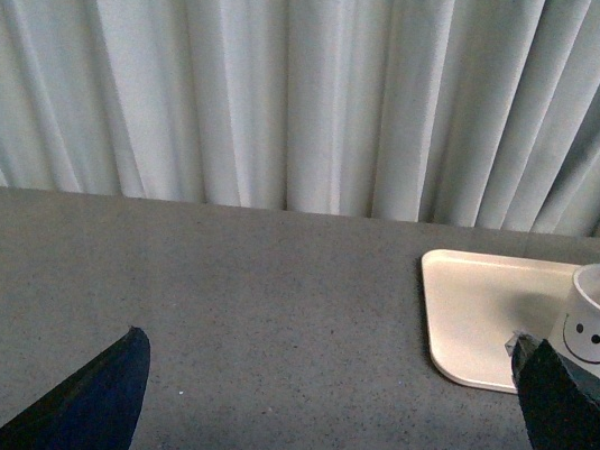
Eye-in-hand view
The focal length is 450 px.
In the gripper's forward direction, the gap from the tips to the mug at pixel (599, 328) measures 20 cm.
The left/right displacement of the mug at pixel (599, 328) relative to the tool tip is 25 cm right.
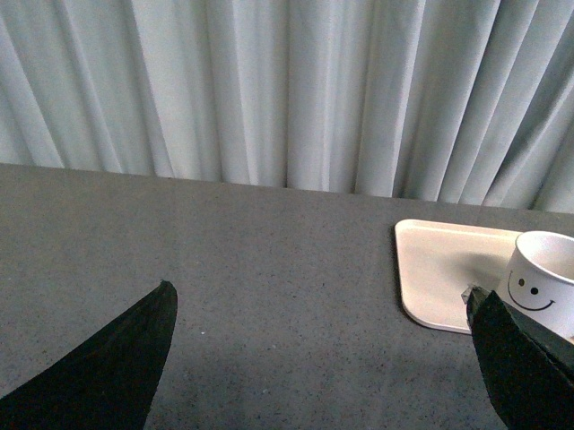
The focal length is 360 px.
In the gripper's forward direction, the gap from the tips to the mug at pixel (536, 282) measures 20 cm.
The left/right displacement of the mug at pixel (536, 282) relative to the tool tip is 25 cm right.
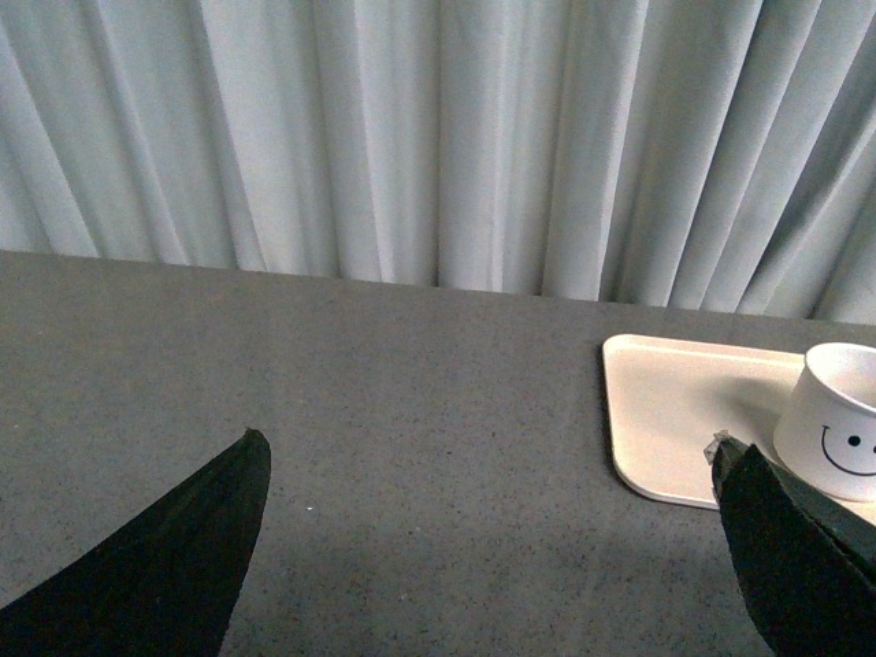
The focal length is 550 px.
In the gripper's forward direction, the gap from the tips to the mug at pixel (826, 431) measures 21 cm.
The left/right displacement of the mug at pixel (826, 431) relative to the tool tip is 26 cm right.
